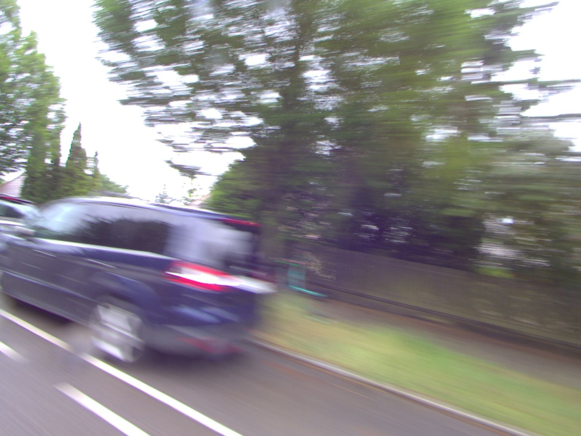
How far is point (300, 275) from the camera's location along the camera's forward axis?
30.7ft

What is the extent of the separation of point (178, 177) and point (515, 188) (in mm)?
6495

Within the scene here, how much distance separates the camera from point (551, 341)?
7.09 metres

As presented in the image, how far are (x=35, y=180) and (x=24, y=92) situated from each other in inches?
266

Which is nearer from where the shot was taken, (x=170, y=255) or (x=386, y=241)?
(x=170, y=255)

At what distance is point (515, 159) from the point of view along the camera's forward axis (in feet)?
22.2

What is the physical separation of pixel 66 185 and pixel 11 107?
3.85m

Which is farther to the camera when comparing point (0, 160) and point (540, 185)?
point (0, 160)

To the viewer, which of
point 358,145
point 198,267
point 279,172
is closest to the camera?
point 198,267

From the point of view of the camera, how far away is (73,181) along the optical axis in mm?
16285

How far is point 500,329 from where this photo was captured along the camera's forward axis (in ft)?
24.8

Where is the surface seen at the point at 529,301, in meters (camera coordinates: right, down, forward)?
(4.95, 1.67, 7.36)

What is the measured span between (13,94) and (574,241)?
1721 cm

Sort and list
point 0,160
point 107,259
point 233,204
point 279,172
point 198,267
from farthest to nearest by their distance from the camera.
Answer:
1. point 0,160
2. point 233,204
3. point 279,172
4. point 107,259
5. point 198,267

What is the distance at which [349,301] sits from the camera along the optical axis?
9207 mm

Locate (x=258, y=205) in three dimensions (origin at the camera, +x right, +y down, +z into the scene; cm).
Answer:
(-102, -39, 1135)

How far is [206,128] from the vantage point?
7255 millimetres

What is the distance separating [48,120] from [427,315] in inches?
634

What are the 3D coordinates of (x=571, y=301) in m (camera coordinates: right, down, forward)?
(5.91, 1.70, 7.49)

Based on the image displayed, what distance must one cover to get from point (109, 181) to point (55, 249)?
24.9 meters

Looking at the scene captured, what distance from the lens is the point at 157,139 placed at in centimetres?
692

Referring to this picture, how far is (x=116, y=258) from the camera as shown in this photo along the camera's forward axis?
3817mm

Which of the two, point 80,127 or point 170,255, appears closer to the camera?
point 170,255
